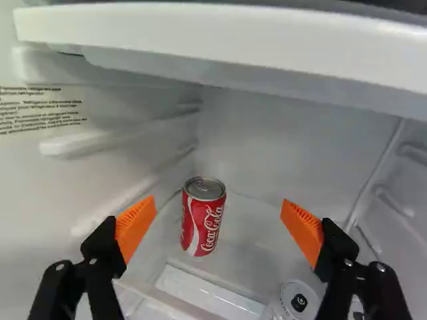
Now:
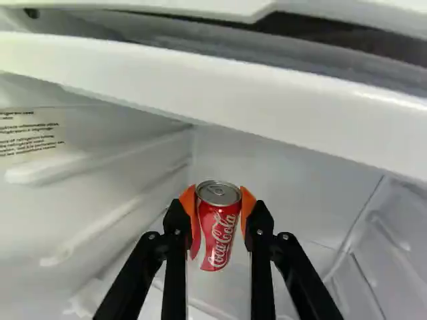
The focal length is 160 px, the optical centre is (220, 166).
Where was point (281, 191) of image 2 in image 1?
[287, 169]
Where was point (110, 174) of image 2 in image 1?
[126, 153]
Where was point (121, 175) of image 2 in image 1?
[136, 154]
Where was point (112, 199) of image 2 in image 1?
[129, 177]
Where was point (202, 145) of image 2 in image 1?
[207, 129]
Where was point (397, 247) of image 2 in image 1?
[401, 214]
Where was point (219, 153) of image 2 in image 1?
[224, 136]
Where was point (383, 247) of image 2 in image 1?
[388, 215]
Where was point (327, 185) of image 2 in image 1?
[331, 161]
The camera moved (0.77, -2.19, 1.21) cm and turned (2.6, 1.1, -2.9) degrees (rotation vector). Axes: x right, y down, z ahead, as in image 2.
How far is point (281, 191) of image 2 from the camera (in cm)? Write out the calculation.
Same point in image 1: (287, 169)
Lens distortion: small
Without the rotation = (287, 169) rotated by (-2.6, -1.1, 2.9) degrees = (283, 180)
Disparity in y = 180 - 191 = -11 px
Pixels from centre = 180 - 166 = 14 px
Depth = (focal length × move down - pixels from centre × move ahead) / disparity = (160 × (-2.19) - 14 × 1.21) / (-11) = (-350.4 - 16.94) / (-11) = -367.34 / (-11) = 33.4 cm
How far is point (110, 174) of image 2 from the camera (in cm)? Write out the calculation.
Same point in image 1: (126, 153)
Lens distortion: small
Without the rotation = (126, 153) rotated by (-2.6, -1.1, 2.9) degrees = (123, 155)
Disparity in y = 155 - 174 = -19 px
Pixels from centre = 155 - 166 = -11 px
Depth = (focal length × move down - pixels from centre × move ahead) / disparity = (160 × (-2.19) - (-11) × 1.21) / (-19) = (-350.4 - (-13.31)) / (-19) = -337.09 / (-19) = 17.7 cm
